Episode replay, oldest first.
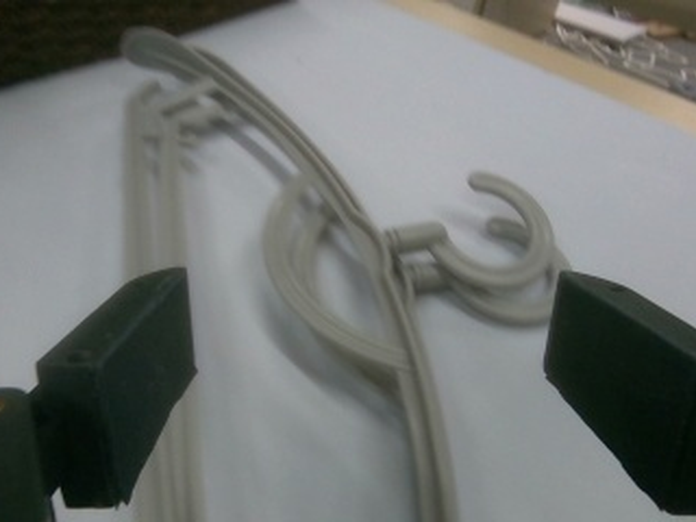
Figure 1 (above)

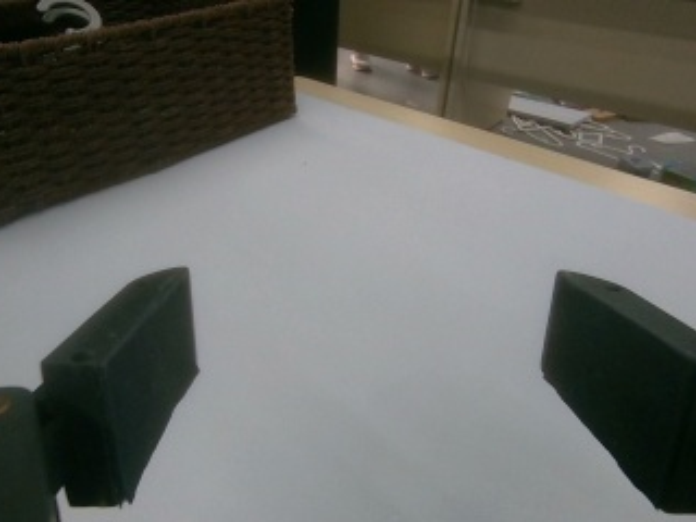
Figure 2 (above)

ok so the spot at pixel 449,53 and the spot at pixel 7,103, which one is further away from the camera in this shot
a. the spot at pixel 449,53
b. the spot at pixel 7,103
a.
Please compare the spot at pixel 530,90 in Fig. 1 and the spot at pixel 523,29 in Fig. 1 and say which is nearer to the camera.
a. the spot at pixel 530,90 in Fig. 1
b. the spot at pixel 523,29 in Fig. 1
a.
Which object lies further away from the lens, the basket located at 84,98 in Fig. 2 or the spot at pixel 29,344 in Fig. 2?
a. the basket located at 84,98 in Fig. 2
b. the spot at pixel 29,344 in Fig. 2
a.
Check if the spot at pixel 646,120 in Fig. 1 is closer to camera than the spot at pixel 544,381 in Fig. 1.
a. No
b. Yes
a.
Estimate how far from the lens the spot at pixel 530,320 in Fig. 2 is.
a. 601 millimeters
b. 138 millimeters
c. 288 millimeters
c.
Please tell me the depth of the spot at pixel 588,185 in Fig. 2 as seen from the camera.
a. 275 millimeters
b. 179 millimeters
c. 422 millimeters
c.
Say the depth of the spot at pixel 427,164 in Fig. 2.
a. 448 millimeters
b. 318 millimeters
a.
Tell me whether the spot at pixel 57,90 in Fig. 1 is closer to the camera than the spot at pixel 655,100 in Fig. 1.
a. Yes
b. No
a.
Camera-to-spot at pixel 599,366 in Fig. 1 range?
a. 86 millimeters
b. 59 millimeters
a.
